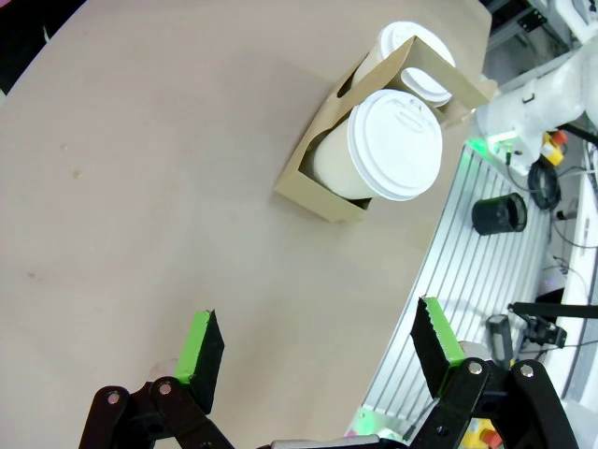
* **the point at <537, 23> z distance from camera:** 42.5 in
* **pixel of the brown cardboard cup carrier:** <322, 182>
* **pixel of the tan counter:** <141, 187>
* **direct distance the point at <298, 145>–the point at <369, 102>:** 6.8 in
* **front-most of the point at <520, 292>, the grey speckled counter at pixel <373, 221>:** no grey speckled counter in this image
